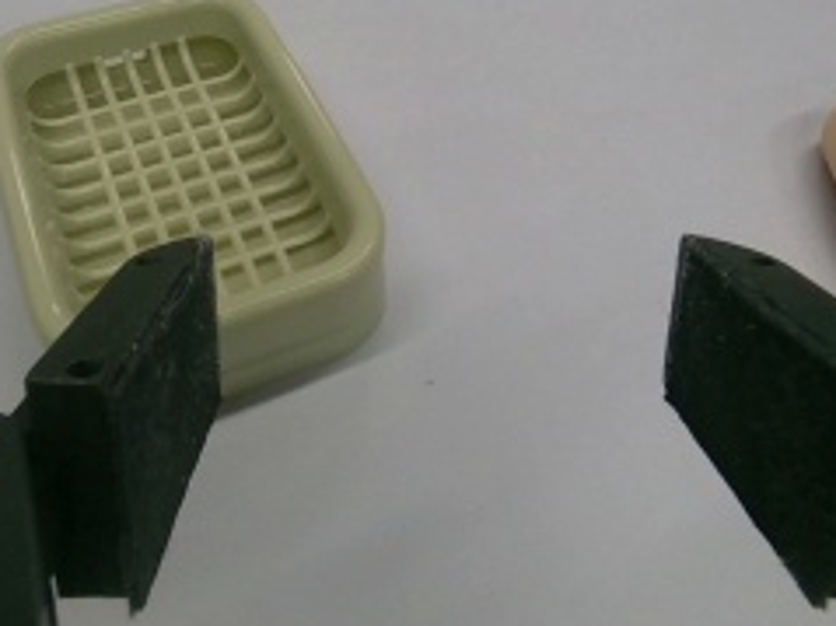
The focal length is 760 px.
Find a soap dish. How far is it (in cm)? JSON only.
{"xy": [180, 187], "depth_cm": 20.8}
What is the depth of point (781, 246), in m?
0.225
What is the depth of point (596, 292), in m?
0.213
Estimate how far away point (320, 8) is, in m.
0.286
